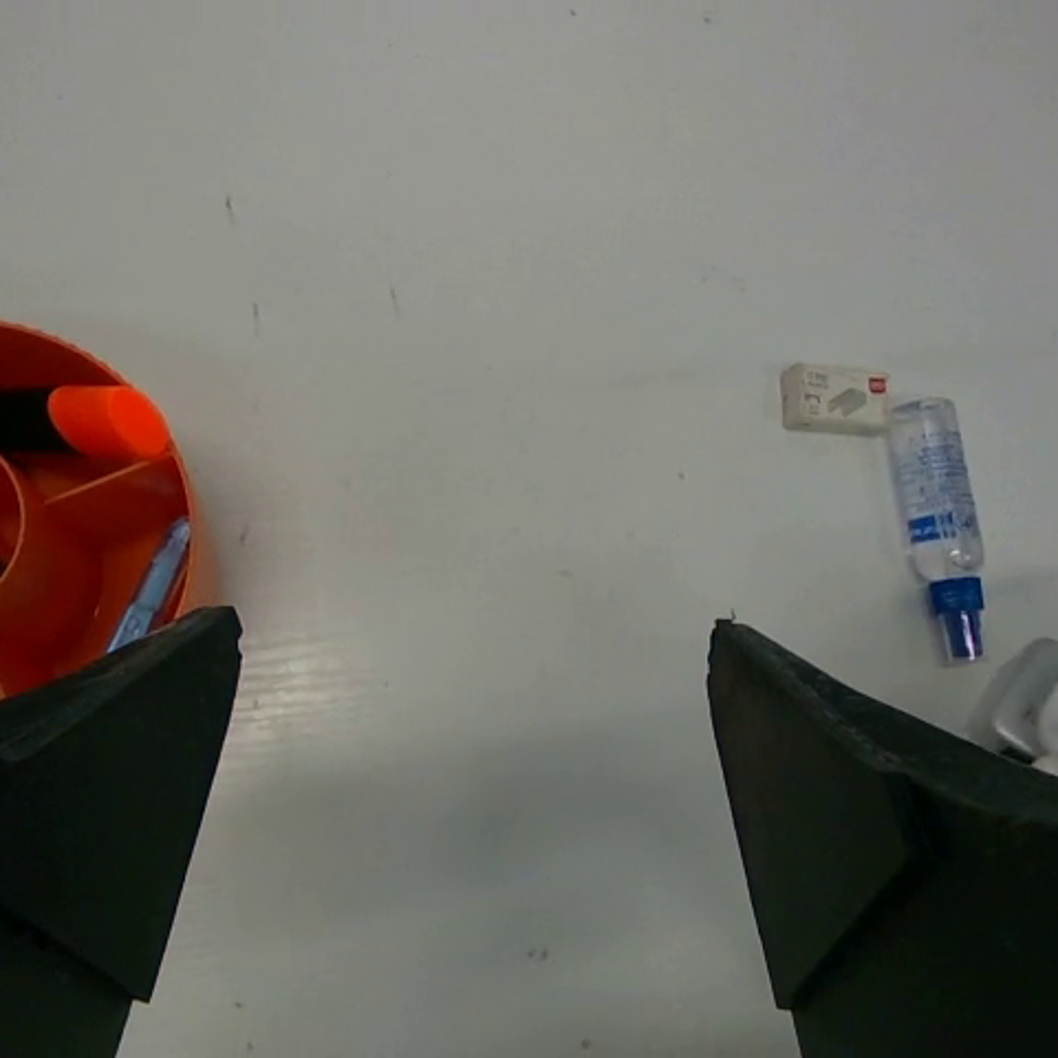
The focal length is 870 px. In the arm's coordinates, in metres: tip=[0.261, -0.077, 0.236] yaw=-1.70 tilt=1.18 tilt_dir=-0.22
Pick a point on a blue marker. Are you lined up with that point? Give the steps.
Blue marker: pixel (157, 583)
Going straight down, the gripper lands at: (368, 724)
Offset right in the picture ≈ -0.079 m
Offset up in the picture ≈ 0.041 m
Picture right, in the arm's axes = (cos(yaw), sin(yaw)) = (cos(-1.70), sin(-1.70)) = (-0.129, -0.992)
Picture up, in the arm's axes = (-sin(yaw), cos(yaw)) = (0.992, -0.129)
Move = offset right * picture right + offset up * picture up = -0.079 * (-0.129, -0.992) + 0.041 * (0.992, -0.129) = (0.051, 0.073) m
Target = tip + move = (0.261, -0.077) + (0.051, 0.073) = (0.312, -0.004) m
Distance to move = sqrt(0.051^2 + 0.073^2) = 0.089 m
Lined up (within 0.02 m)? 0.089 >= 0.02, so no
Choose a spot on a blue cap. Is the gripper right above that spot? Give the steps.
Blue cap: pixel (955, 596)
Going straight down, the gripper lands at: (368, 724)
Offset right in the picture ≈ 0.275 m
Offset up in the picture ≈ 0.066 m
Picture right, in the arm's axes = (cos(yaw), sin(yaw)) = (cos(-1.70), sin(-1.70)) = (-0.129, -0.992)
Picture up, in the arm's axes = (-sin(yaw), cos(yaw)) = (0.992, -0.129)
Move = offset right * picture right + offset up * picture up = 0.275 * (-0.129, -0.992) + 0.066 * (0.992, -0.129) = (0.030, -0.281) m
Target = tip + move = (0.261, -0.077) + (0.030, -0.281) = (0.291, -0.358) m
Distance to move = sqrt(0.030^2 + (-0.281)^2) = 0.283 m
Lined up (within 0.02 m)? 0.283 >= 0.02, so no
